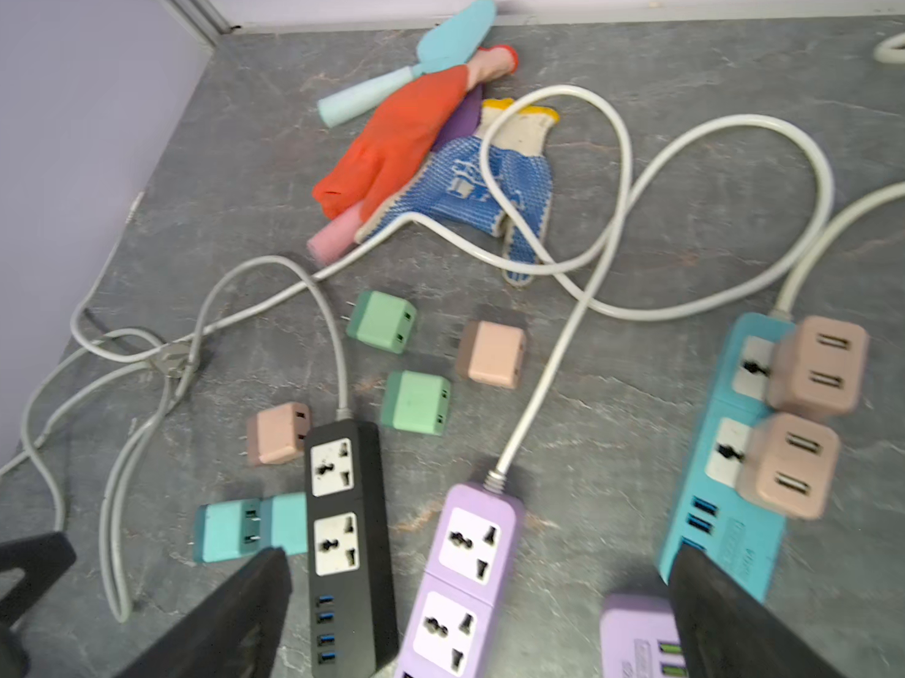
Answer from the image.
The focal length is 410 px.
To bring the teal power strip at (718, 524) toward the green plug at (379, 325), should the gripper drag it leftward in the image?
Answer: Yes.
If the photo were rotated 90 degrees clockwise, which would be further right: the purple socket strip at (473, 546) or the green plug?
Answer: The green plug.
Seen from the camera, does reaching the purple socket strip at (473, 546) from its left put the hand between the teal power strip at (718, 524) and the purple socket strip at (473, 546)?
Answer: No.
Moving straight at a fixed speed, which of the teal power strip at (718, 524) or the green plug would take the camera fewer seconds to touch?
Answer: The teal power strip.
